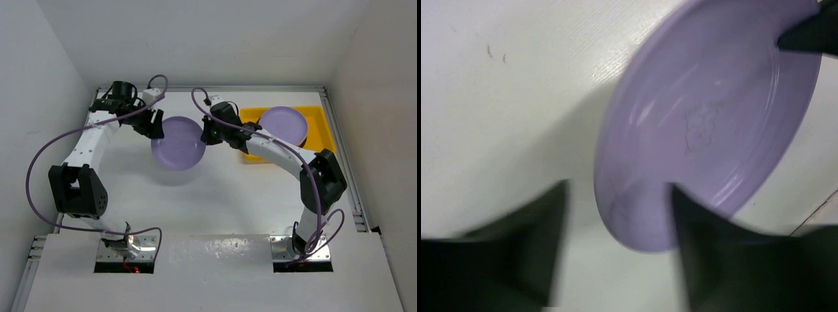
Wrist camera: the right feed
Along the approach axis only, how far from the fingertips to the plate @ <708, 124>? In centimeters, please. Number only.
6.0
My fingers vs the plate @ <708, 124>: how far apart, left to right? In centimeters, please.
right: 6.4
